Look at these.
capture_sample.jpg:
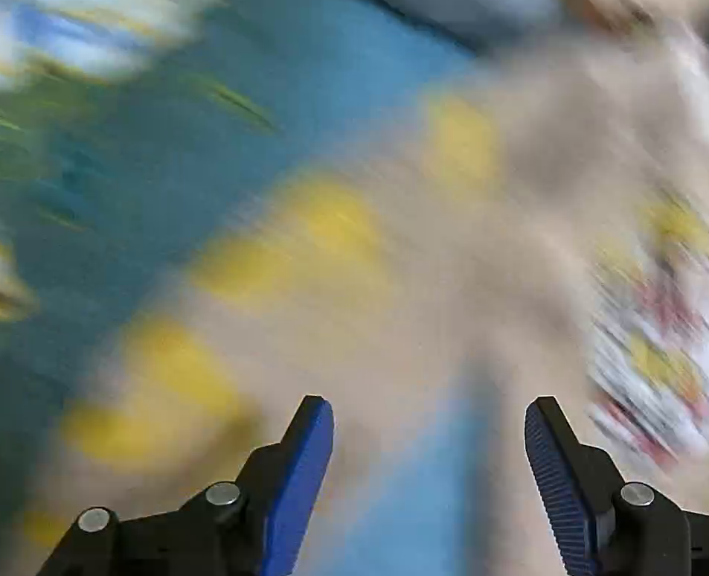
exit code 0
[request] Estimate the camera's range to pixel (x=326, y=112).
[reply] 19.2 cm
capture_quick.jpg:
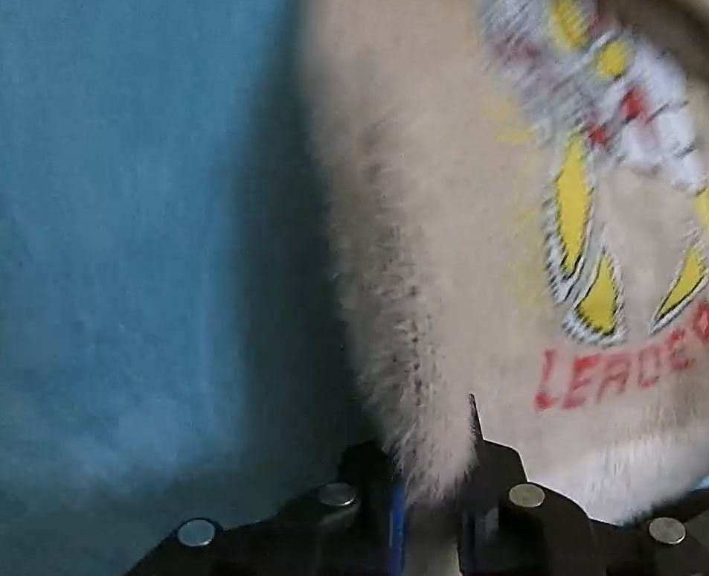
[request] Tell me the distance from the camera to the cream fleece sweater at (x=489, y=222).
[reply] 14.3 cm
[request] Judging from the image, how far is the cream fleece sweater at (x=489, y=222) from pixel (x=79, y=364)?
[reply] 12.7 cm
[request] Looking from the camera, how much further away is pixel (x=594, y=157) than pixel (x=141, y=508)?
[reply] 6.2 cm
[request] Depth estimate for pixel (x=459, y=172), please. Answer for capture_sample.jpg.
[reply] 20.3 cm
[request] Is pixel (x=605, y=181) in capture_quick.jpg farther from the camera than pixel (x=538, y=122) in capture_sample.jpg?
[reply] no
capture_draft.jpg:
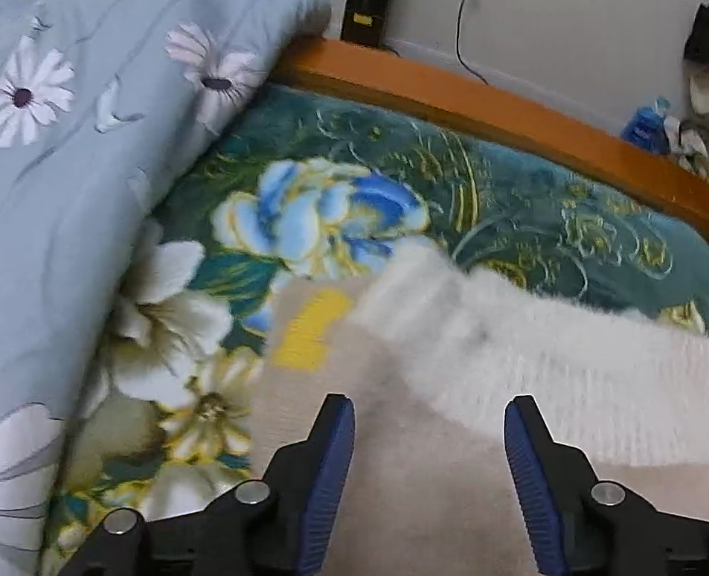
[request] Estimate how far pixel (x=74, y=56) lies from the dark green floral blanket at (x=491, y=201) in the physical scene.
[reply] 44.5 cm
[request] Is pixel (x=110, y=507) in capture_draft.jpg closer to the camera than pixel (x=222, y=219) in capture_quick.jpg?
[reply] no
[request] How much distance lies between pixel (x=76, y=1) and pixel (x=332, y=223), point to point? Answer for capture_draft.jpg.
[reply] 37.9 cm
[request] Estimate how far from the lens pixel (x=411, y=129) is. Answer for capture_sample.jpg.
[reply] 20.2 cm
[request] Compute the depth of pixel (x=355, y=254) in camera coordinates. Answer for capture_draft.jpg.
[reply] 39.1 cm
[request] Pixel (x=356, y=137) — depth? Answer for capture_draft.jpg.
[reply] 47.7 cm
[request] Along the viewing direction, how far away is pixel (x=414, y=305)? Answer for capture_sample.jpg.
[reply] 18.3 cm
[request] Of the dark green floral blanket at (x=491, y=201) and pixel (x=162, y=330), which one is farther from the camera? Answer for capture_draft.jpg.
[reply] the dark green floral blanket at (x=491, y=201)
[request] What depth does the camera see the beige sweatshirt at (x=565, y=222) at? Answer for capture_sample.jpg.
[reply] 21.6 cm
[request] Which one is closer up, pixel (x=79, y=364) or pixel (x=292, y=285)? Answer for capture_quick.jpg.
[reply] pixel (x=79, y=364)
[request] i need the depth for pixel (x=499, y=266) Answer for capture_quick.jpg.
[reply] 14.6 cm
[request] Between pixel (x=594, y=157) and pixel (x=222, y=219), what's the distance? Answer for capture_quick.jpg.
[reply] 15.0 cm
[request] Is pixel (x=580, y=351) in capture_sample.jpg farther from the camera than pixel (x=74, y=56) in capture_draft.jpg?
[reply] no
